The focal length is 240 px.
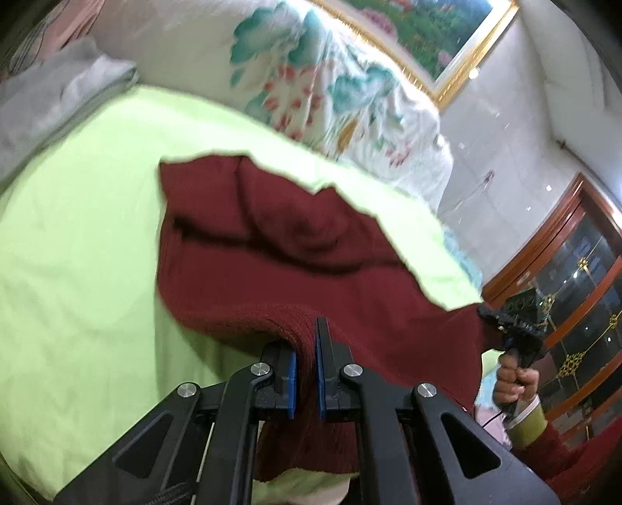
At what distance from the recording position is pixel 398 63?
2.151 ft

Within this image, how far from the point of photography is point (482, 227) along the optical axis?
1.582 m

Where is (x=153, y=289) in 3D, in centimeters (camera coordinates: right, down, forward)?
(-14.3, 2.7, 19.3)

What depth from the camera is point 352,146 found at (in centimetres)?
71.2

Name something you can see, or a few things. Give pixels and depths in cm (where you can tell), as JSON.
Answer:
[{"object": "wooden glass cabinet", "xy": [575, 280]}, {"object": "folded grey cloth", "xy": [51, 89]}, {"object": "framed painting", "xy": [427, 30]}, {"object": "floral quilt", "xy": [331, 78], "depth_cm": 52.2}, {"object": "dark red knitted garment", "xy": [295, 248], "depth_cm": 33.5}, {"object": "lime green bed sheet", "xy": [78, 248]}]

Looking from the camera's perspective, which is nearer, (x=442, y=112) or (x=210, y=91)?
(x=210, y=91)

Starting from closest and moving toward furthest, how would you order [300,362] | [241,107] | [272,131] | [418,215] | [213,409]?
[213,409] < [300,362] < [241,107] < [272,131] < [418,215]

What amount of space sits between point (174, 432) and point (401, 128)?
948 millimetres

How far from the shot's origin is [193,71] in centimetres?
40.1

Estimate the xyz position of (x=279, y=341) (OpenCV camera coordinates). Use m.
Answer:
(-0.011, 0.033, 0.095)

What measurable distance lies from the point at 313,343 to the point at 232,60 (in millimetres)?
635

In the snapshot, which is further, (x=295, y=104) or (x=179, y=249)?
(x=295, y=104)

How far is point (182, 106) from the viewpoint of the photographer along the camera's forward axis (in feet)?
1.343

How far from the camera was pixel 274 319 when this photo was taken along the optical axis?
0.326 ft

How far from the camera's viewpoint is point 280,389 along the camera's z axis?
7.0 centimetres

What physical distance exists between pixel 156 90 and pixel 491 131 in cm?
167.0

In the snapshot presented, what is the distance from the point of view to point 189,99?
1.427ft

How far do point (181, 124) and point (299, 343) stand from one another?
0.490 meters
